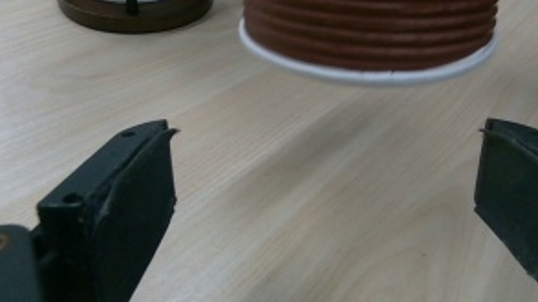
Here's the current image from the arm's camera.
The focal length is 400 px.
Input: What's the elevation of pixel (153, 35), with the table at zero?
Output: 0.0 centimetres
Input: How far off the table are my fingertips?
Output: 6.1 centimetres
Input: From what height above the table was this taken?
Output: 13.5 centimetres
